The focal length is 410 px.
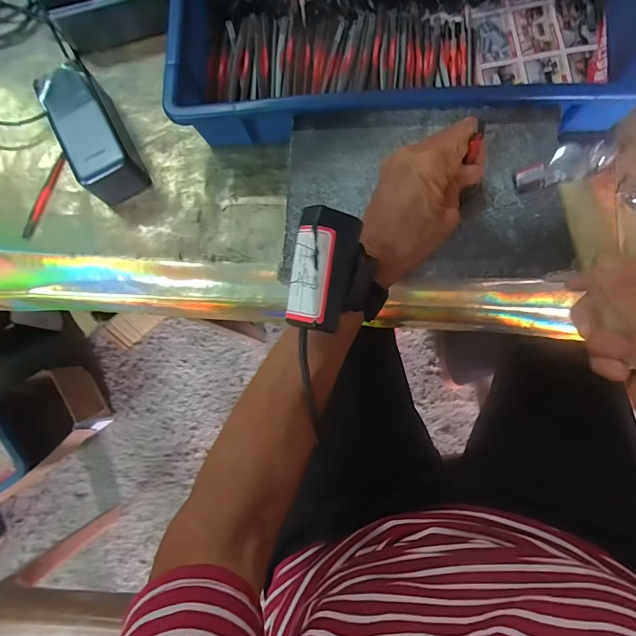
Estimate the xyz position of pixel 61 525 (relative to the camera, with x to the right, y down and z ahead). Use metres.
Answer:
(-0.575, 0.466, 0.911)

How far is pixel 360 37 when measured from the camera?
1.301 feet

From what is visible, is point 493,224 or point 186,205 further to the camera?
point 186,205

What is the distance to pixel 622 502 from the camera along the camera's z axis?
35.0 cm

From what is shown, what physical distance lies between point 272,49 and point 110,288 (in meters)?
0.29

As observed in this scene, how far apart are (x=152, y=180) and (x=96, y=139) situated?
0.06 meters

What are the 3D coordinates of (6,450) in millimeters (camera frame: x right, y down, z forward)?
(-581, 246, 758)

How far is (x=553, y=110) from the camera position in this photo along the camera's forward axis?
337mm

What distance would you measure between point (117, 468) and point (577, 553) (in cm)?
90.9

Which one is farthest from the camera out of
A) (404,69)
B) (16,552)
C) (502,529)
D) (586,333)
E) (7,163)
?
(16,552)

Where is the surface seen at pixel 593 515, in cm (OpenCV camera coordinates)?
(24.4, 17.4, 35.9)

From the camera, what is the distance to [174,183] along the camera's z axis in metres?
0.42

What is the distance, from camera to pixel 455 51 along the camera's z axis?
1.302ft

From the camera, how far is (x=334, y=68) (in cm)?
40.0

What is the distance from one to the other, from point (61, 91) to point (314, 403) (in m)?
0.39

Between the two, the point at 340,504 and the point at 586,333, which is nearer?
the point at 586,333

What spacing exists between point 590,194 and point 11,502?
3.770 ft

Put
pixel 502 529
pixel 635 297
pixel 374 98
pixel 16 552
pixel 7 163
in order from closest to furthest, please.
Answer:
1. pixel 635 297
2. pixel 502 529
3. pixel 374 98
4. pixel 7 163
5. pixel 16 552

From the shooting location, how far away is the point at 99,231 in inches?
16.70

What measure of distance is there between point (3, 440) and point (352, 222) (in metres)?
0.85

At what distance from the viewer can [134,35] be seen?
45.6 cm

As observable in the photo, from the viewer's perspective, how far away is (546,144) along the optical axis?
0.34 meters

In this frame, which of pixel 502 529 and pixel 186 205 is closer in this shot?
pixel 502 529
